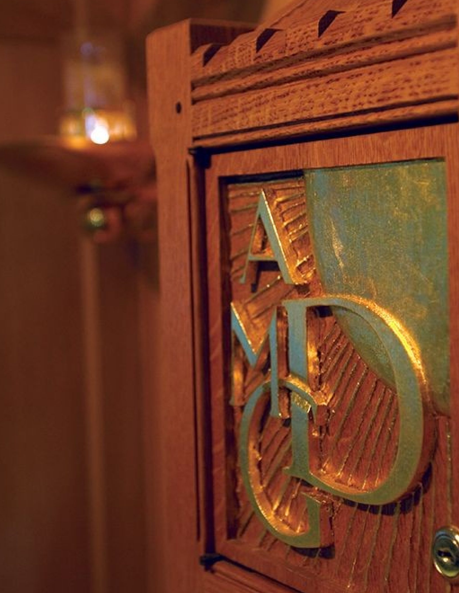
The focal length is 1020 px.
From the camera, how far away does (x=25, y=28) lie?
5.22 feet

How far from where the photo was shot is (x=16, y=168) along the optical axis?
135 cm

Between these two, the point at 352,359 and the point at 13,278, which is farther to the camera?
the point at 13,278

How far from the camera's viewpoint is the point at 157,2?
1.51 metres

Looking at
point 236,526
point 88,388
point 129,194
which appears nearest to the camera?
point 236,526

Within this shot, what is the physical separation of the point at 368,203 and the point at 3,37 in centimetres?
114

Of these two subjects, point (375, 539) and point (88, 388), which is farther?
point (88, 388)

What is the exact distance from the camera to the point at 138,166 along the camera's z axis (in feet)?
4.32

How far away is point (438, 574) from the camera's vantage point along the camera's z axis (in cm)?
55

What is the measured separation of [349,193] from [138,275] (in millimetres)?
1047

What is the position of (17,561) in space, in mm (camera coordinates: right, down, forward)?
(-339, 425, 1628)

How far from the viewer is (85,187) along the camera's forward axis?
1.37m

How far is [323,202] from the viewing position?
620 millimetres

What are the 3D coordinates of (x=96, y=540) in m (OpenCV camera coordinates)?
(-0.22, 0.40, 1.67)

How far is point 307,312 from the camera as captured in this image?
630mm

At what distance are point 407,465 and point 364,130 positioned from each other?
0.19m

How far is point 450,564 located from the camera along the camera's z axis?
0.54 m

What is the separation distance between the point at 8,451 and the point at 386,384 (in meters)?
1.13

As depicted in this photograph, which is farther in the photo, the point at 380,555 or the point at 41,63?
the point at 41,63

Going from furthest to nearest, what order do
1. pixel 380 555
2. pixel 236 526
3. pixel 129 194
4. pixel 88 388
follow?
pixel 88 388
pixel 129 194
pixel 236 526
pixel 380 555

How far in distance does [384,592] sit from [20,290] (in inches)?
43.9

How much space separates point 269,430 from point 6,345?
0.99m

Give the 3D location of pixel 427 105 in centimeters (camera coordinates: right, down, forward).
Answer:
(10, -10, 53)
